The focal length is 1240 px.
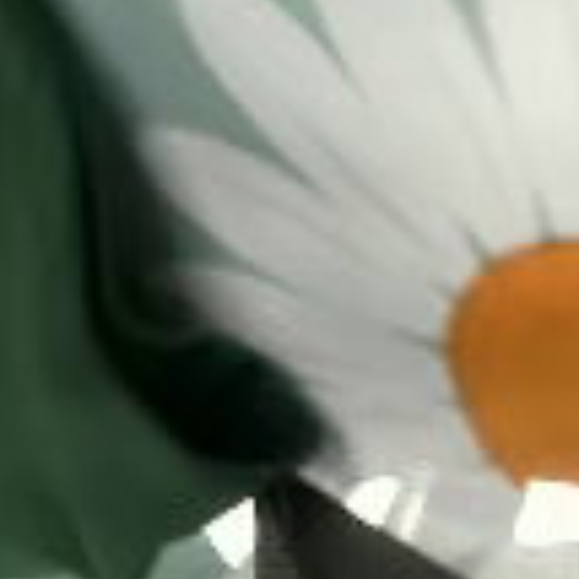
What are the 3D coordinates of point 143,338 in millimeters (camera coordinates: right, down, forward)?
(-21, 7, 176)

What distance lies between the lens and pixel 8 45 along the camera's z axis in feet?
0.507

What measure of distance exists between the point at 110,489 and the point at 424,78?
0.085 meters

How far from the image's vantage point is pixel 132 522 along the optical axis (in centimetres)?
18.8

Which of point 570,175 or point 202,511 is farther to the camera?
point 202,511

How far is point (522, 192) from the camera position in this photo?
0.133m

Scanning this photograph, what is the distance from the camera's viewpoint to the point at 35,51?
0.155 metres

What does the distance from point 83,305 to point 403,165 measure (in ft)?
0.181

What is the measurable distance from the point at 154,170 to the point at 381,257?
32 millimetres

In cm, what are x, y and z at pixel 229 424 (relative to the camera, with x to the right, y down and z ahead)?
(-0.9, 1.9, 18.0)

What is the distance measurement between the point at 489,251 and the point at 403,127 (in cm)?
1.7

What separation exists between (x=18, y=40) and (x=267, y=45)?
35mm

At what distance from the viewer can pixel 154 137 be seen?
16.0 cm

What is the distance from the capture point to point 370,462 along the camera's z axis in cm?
17.3

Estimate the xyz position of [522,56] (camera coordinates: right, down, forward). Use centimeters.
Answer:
(2.2, -2.3, 12.6)

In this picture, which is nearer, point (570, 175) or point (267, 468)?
point (570, 175)

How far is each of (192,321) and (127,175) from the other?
0.076 ft

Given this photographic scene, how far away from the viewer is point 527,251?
0.140 m

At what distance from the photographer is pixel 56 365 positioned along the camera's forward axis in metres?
0.178

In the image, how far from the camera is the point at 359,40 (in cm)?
13.4
